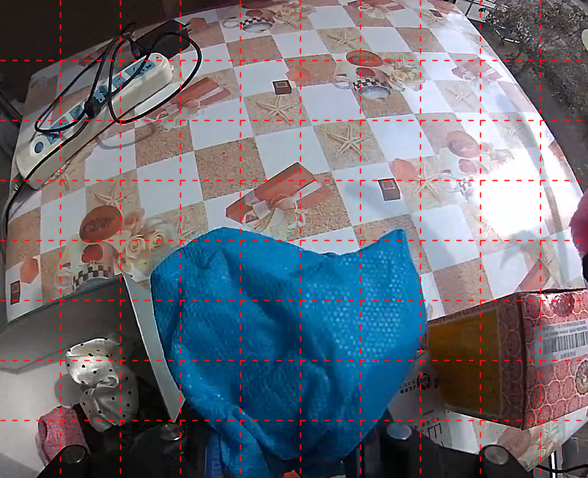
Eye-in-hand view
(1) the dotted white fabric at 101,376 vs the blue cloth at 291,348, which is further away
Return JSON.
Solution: {"estimate": "dotted white fabric"}
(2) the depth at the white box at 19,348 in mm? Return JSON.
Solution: {"estimate_mm": 210}
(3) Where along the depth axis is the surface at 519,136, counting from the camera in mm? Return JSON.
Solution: {"estimate_mm": 391}
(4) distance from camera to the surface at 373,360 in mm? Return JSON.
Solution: {"estimate_mm": 73}
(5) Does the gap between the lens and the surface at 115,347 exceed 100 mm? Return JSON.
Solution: {"estimate": true}
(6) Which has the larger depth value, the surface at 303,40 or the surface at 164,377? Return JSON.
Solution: {"estimate": "surface at 303,40"}
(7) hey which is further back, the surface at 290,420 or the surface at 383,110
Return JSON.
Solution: {"estimate": "surface at 383,110"}
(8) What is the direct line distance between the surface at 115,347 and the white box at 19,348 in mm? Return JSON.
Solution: {"estimate_mm": 106}
